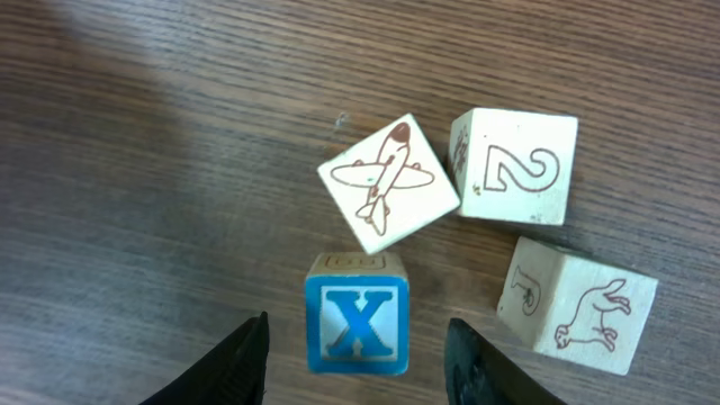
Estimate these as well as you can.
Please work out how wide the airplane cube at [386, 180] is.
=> Approximately 3.0 cm.
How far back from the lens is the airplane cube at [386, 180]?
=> Approximately 10.1 cm.
